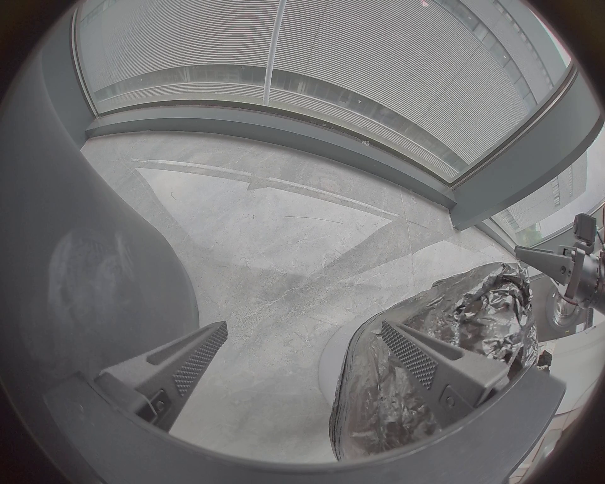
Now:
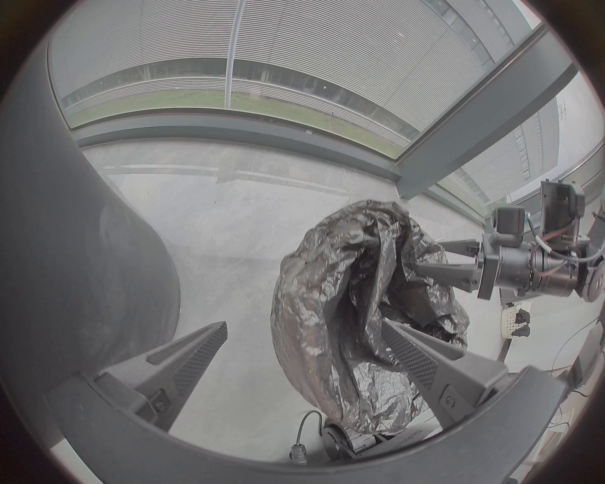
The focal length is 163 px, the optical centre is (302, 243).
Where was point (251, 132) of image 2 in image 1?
[301, 136]
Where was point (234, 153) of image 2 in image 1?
[279, 159]
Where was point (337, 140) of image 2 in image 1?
[394, 156]
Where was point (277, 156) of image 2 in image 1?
[328, 168]
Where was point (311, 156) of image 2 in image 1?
[366, 172]
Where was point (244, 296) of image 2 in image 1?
[281, 343]
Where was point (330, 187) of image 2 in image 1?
[387, 211]
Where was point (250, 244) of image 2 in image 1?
[294, 277]
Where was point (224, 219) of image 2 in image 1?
[263, 239]
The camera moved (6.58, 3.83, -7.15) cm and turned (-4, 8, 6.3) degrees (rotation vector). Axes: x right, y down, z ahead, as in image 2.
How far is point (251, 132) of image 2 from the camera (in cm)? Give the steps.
In image 1: (301, 136)
Lens distortion: too large to triangulate
Depth by eye: about 39.4 cm
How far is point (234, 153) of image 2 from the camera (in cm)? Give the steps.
In image 1: (279, 159)
Lens distortion: too large to triangulate
Depth by eye: about 40.0 cm
